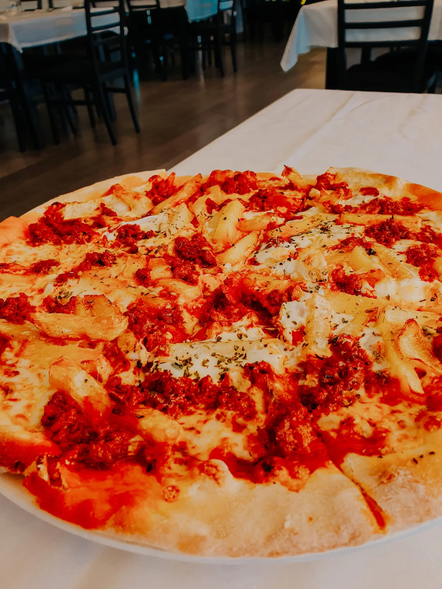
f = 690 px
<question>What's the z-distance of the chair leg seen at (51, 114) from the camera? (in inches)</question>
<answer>171.5 inches</answer>
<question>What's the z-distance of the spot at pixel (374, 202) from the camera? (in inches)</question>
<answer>59.9 inches</answer>
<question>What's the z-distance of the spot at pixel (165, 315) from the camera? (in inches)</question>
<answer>47.2 inches</answer>
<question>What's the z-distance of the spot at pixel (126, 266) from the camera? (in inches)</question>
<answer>54.1 inches</answer>
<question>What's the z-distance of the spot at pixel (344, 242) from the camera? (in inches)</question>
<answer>53.7 inches</answer>
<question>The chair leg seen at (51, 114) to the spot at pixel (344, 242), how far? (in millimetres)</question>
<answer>3425 millimetres</answer>
